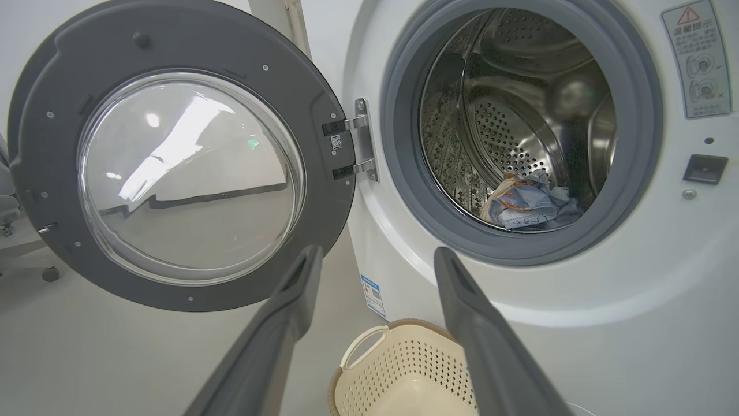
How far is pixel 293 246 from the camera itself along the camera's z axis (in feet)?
1.567

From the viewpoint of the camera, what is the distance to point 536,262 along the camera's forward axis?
33.9 centimetres

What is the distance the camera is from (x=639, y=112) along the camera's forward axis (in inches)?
8.55

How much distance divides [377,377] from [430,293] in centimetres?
18.1

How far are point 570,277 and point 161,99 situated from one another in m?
0.532

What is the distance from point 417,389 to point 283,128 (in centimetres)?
52.0

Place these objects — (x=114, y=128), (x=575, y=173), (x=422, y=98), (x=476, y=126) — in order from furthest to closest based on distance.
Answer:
(x=476, y=126), (x=575, y=173), (x=422, y=98), (x=114, y=128)

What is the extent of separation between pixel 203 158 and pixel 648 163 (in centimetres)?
47.9

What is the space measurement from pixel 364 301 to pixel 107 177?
605 millimetres

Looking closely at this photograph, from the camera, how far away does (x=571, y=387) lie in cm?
34.5

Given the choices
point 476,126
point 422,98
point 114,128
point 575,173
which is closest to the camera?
point 114,128

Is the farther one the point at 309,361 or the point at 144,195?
the point at 309,361

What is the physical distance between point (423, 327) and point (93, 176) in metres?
0.531

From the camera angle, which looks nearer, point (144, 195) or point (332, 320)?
point (144, 195)

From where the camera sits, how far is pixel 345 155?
18.04 inches

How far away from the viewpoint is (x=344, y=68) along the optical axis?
1.367ft

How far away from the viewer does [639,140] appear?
22.4cm

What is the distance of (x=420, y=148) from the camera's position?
482 millimetres

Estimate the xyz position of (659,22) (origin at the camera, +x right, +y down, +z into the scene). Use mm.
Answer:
(211, -137, 189)

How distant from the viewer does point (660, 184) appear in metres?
0.227

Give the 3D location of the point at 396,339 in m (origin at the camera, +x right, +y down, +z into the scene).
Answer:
(0.050, 0.241, 0.517)

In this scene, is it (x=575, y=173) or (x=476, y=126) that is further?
(x=476, y=126)

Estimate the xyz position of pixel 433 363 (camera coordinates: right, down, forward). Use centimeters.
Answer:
(11.6, 28.2, 51.0)
